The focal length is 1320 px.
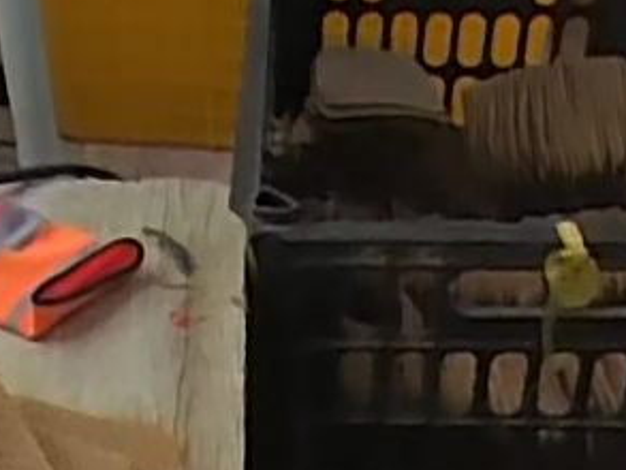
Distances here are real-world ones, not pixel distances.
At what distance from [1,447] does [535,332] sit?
1.021ft

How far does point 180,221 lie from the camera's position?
2.409ft

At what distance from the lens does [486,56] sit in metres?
1.09

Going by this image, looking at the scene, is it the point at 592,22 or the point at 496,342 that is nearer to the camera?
the point at 496,342

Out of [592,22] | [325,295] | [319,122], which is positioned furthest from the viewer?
[592,22]

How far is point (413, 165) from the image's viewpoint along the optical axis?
973 mm

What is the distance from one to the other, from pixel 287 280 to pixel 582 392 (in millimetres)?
184

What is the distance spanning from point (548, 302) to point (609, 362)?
6.0cm

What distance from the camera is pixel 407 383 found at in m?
0.72

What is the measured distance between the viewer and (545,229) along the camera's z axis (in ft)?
3.19

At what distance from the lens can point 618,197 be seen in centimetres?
98.9

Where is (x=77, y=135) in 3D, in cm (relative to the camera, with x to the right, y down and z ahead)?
(-31.1, -13.1, 173.4)

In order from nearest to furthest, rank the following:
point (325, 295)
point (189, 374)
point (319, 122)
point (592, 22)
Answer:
point (189, 374) < point (325, 295) < point (319, 122) < point (592, 22)

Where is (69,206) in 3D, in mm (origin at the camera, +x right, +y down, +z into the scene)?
(-136, -16, 731)

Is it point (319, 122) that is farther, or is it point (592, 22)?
point (592, 22)

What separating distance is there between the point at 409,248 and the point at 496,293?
15.4cm

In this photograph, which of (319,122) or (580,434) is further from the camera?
(319,122)

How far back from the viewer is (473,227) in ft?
3.15

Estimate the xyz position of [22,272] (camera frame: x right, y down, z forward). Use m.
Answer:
(-0.153, 0.020, 0.688)

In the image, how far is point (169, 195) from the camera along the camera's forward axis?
756 millimetres

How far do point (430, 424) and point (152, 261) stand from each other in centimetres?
18.2

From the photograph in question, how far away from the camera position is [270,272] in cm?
67.2

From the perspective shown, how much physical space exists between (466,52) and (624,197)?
184mm
